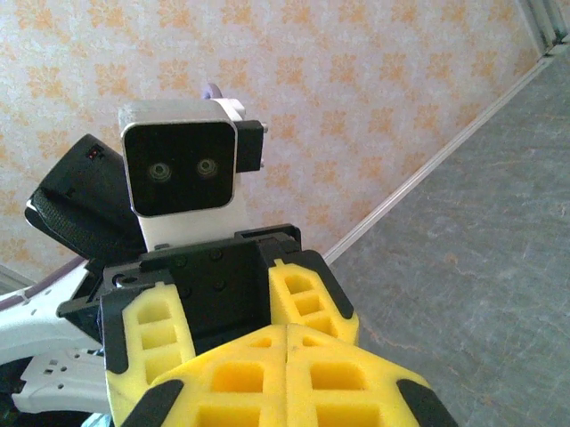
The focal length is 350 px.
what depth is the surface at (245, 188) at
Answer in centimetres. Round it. From the viewpoint of this photo, the surface at (245, 188) is 66 centimetres away.
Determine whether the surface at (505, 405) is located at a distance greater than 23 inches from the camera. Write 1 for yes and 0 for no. 0
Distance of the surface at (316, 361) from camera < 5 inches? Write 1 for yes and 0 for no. 1
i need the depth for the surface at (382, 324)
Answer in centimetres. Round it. The estimated depth of the surface at (382, 324) from the camera is 49 centimetres.
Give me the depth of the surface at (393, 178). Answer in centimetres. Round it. The estimated depth of the surface at (393, 178) from the camera is 71 centimetres.
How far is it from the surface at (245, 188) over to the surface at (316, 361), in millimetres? As the crow flies, the surface at (245, 188) to the surface at (316, 361) is 599 millimetres.
